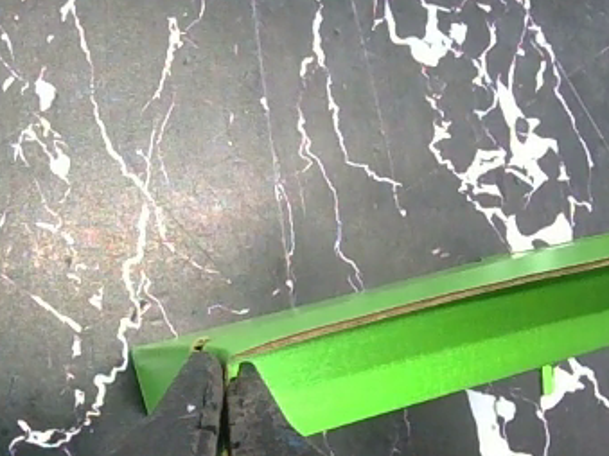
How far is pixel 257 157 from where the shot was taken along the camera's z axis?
0.253m

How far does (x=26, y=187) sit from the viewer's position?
22.6cm

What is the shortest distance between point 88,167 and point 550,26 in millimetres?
179

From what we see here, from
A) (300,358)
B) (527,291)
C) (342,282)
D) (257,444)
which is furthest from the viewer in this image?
(342,282)

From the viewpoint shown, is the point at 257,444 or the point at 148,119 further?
the point at 148,119

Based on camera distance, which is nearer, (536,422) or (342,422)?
(342,422)

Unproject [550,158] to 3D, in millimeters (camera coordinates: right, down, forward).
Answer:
(89, -24, 293)

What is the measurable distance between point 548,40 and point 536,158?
0.046 m

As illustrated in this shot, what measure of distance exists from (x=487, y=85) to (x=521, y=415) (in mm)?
117

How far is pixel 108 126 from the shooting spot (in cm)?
23.7

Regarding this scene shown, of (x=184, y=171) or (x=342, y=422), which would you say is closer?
(x=342, y=422)

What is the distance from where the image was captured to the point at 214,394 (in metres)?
0.122

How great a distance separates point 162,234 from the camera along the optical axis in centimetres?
23.8

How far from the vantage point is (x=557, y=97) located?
298 mm

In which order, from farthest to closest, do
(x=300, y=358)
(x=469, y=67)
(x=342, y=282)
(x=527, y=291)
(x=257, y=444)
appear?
(x=469, y=67) → (x=342, y=282) → (x=527, y=291) → (x=300, y=358) → (x=257, y=444)

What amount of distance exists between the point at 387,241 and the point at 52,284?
4.32 inches

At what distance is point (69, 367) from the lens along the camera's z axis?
222mm

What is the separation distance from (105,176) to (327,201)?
0.073m

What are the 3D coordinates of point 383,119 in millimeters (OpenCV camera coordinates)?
(26, -36, 271)

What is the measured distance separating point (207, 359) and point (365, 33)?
0.166m

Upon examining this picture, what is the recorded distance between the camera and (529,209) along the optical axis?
0.939 ft

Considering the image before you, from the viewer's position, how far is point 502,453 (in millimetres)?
268

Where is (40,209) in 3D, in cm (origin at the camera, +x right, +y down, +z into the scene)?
(-7.8, -0.6, 22.6)
